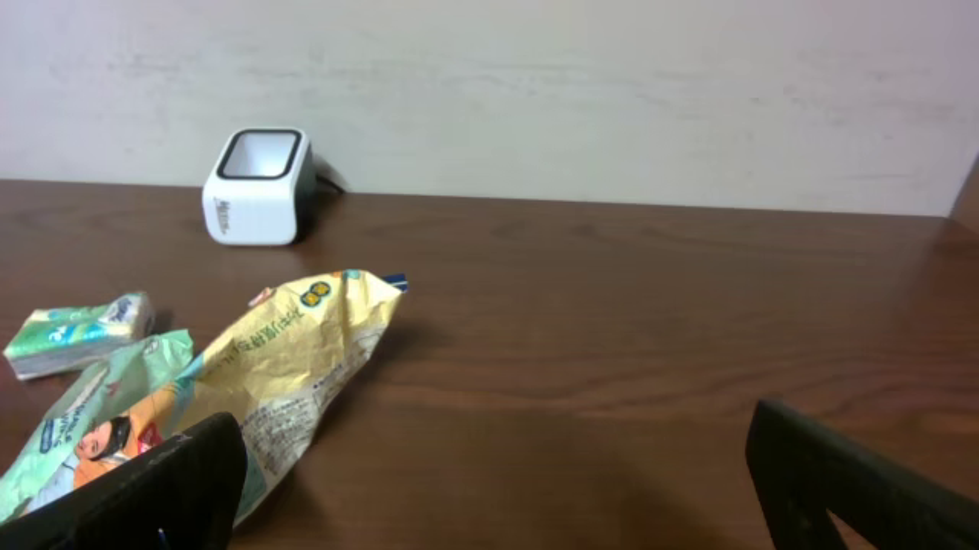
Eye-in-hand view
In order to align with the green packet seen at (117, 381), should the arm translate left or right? My answer: left.
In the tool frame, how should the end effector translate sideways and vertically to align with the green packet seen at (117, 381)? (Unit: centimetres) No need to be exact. The gripper should go 21cm to the left and 10cm down.
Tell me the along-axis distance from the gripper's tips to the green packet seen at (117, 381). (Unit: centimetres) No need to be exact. The green packet seen at (117, 381): 15cm.
